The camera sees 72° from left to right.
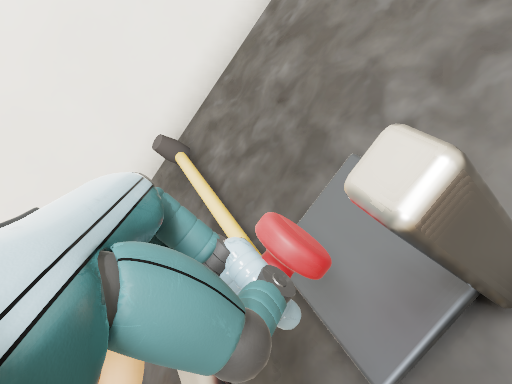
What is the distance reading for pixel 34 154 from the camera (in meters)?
0.486

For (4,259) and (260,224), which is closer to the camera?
(4,259)

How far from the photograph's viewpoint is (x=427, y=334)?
0.192 meters

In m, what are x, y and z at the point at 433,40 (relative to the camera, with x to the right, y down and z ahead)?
(0.141, -0.120, 0.279)

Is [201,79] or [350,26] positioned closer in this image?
[350,26]

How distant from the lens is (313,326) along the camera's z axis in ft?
0.840

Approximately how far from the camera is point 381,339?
0.208 metres

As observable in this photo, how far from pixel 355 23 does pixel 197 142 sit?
0.820 ft

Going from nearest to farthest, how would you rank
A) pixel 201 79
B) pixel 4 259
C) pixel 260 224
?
pixel 4 259, pixel 260 224, pixel 201 79

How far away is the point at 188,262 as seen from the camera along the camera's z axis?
84 millimetres

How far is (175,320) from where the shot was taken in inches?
3.00

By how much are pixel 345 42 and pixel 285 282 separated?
30.6cm

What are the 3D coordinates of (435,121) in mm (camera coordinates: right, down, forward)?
(128, -50, 251)

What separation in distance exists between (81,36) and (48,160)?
0.580 ft

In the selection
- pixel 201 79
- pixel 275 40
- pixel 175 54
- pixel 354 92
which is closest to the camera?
pixel 354 92

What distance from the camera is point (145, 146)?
1.806 ft

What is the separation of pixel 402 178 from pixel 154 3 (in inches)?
18.77

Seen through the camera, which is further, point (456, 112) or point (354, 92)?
point (354, 92)

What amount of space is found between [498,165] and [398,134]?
0.153m

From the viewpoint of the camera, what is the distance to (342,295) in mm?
236

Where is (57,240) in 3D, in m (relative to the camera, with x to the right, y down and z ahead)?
(-0.039, 0.010, 0.070)

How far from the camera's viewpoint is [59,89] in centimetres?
46.2

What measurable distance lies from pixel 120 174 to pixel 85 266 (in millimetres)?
47
